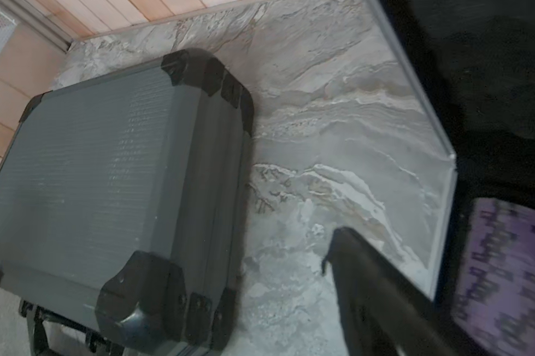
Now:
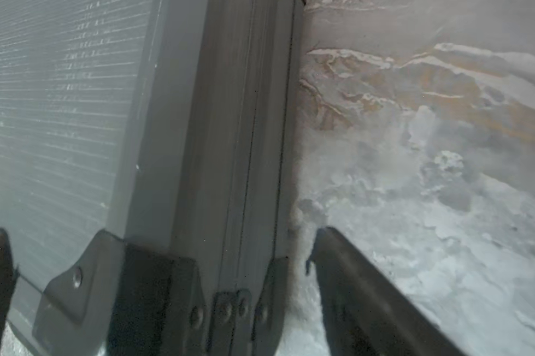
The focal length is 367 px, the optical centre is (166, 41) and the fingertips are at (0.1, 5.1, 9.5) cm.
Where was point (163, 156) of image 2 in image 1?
[169, 213]
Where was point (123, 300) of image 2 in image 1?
[147, 283]
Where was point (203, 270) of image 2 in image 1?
[186, 276]
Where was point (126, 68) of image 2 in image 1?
[150, 168]
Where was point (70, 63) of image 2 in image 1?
[114, 163]
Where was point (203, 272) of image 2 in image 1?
[185, 277]
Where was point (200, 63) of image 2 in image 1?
[188, 167]
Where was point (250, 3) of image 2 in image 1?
[216, 136]
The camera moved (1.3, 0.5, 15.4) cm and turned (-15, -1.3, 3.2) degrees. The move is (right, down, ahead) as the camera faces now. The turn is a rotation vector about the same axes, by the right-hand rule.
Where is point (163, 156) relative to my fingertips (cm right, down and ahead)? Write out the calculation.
In image 1: (169, 213)
Lens distortion: small, but non-square pixels can throw off triangulation
Depth ≈ 12.5 cm
Right of the camera ≈ -0.1 cm
Down from the camera ≈ 3.7 cm
From the fingertips = (right, down, depth) − fingertips = (-0.1, 3.7, 12.5) − (0.1, 5.1, 9.5) = (-0.2, -1.4, 3.0) cm
If I closed now, would that point be between the fingertips? no
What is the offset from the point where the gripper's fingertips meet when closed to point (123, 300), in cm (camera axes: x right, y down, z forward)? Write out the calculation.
In image 1: (147, 283)
Lens distortion: small, but non-square pixels can throw off triangulation
Depth ≈ 11.3 cm
Right of the camera ≈ -1.3 cm
Down from the camera ≈ 7.5 cm
From the fingertips = (right, down, depth) − fingertips = (-1.3, 7.5, 11.3) − (0.1, 5.1, 9.5) = (-1.4, 2.4, 1.8) cm
If I closed now, would that point be between the fingertips? no
